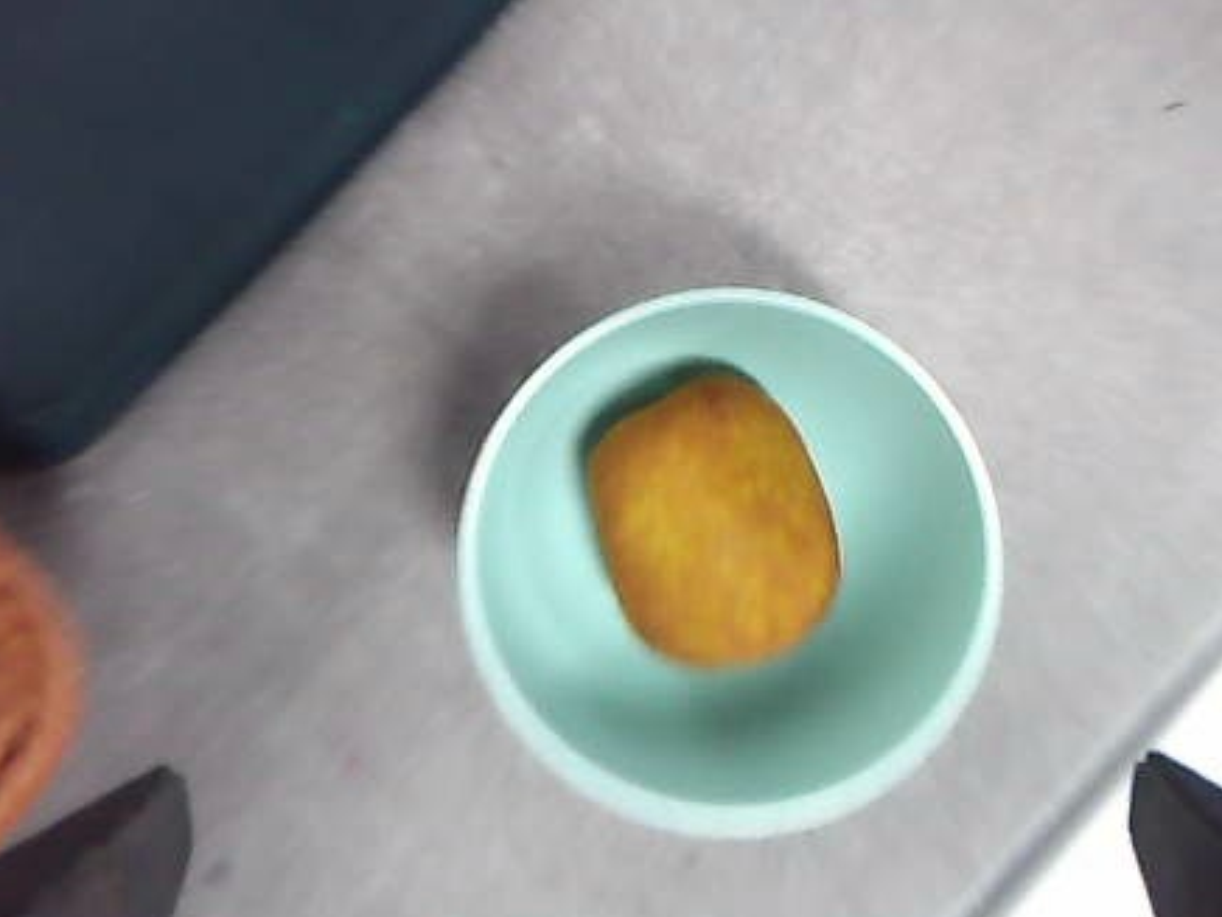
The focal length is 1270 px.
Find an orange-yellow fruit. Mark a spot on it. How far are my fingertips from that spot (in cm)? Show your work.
Where the fingertips would meet: pixel (675, 794), depth ~ 12.3 cm
Orange-yellow fruit: pixel (704, 480), depth ~ 29.2 cm
Forward = object depth - fingertip depth = 29.2 - 12.3 = 16.9 cm
Right of the fingertips ~ 0.8 cm
Down from the fingertips ~ -3.2 cm
Straight-line distance = sqrt(forward**2 + right**2 + down**2) = sqrt(16.9**2 + 0.8**2 + (-3.2)**2) = 17.2 cm
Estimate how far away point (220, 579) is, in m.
0.328
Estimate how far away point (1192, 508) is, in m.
0.343
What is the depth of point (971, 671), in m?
0.285
